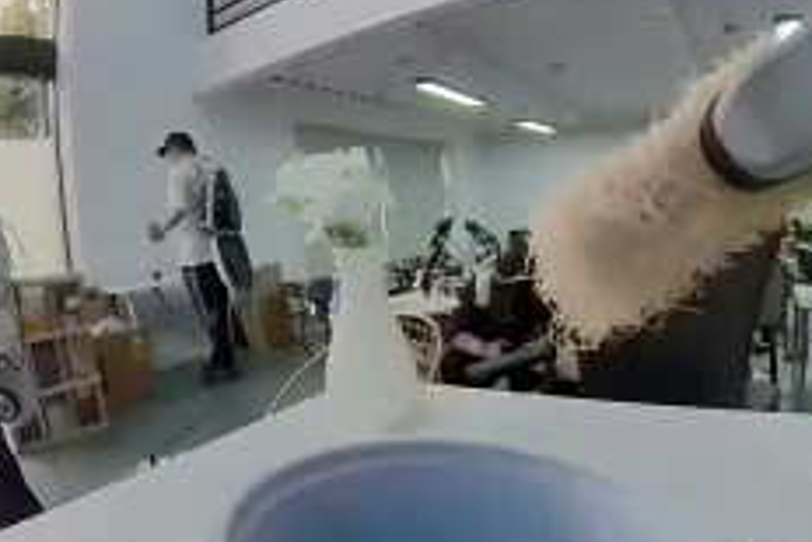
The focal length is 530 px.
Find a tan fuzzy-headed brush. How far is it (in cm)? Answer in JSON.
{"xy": [649, 225], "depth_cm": 11.6}
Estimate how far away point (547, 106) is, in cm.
505.7
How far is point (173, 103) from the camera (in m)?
3.938
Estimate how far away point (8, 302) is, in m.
1.539
